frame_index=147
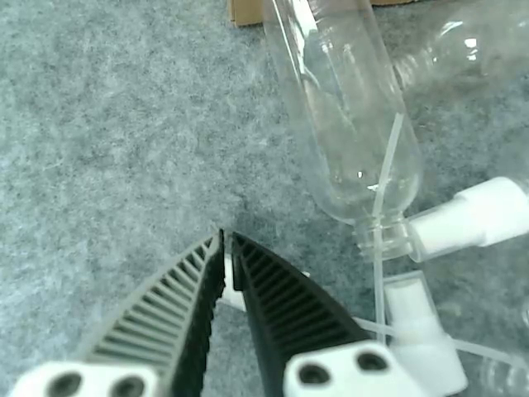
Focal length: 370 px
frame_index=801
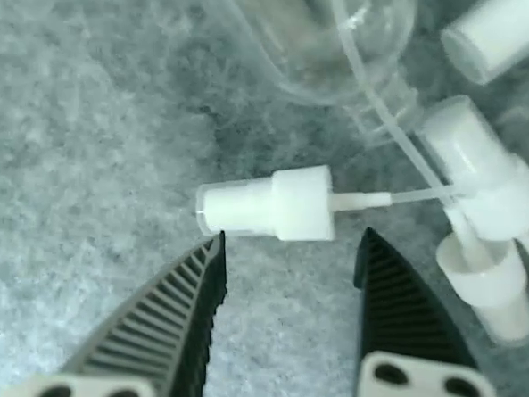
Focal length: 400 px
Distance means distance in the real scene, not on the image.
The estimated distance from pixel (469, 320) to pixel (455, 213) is 56 millimetres.
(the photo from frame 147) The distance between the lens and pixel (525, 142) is 150 millimetres.
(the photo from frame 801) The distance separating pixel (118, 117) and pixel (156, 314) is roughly 75 millimetres.
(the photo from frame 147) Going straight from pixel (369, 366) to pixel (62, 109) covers 169 millimetres.
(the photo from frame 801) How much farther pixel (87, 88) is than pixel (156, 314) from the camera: 42 millimetres.
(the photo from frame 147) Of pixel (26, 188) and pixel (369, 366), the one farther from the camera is pixel (26, 188).
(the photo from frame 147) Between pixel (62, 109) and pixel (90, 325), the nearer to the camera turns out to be pixel (90, 325).
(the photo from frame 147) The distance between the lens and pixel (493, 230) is 120 millimetres.
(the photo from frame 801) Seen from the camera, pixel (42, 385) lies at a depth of 72 millimetres.
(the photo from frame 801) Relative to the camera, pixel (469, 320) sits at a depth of 157 millimetres.
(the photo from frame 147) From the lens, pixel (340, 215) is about 136 millimetres away.
